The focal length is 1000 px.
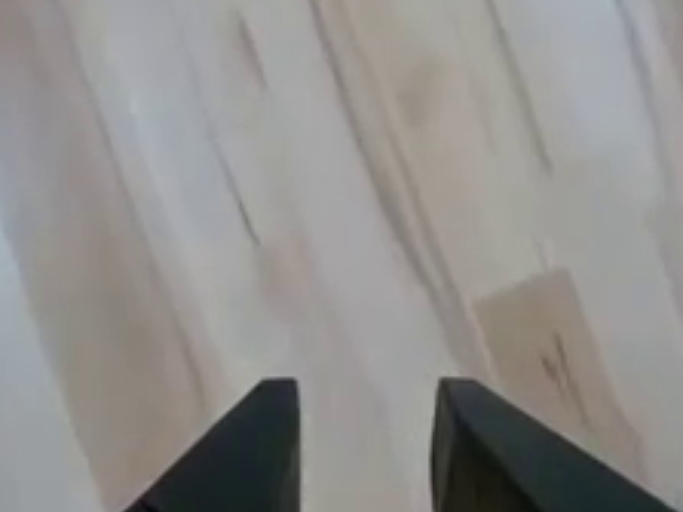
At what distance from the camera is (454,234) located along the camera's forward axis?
0.326m

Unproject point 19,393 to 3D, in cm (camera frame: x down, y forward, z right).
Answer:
(3.5, 24.5, -8.1)

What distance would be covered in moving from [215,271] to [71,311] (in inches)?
1.71

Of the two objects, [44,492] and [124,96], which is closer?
[44,492]

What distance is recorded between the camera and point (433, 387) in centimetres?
31.1

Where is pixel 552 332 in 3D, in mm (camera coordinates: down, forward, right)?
(26, 340, 70)

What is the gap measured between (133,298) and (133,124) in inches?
1.93

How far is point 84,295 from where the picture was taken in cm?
25.8

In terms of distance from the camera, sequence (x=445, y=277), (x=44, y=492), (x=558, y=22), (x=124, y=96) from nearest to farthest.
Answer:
(x=44, y=492), (x=124, y=96), (x=445, y=277), (x=558, y=22)

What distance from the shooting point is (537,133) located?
353 mm

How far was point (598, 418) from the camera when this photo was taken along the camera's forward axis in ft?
1.129

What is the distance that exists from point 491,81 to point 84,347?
171 millimetres

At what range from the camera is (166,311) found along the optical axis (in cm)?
26.9

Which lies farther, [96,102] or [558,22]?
[558,22]

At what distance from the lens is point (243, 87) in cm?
29.5

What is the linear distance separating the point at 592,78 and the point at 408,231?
4.20 inches

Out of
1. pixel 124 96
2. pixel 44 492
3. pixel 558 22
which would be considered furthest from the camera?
pixel 558 22

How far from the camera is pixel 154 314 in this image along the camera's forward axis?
0.268 m

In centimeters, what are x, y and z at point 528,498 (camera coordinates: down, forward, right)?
(1.9, 7.9, 1.4)

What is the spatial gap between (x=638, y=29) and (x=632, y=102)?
31 millimetres

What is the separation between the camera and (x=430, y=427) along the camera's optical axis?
307mm
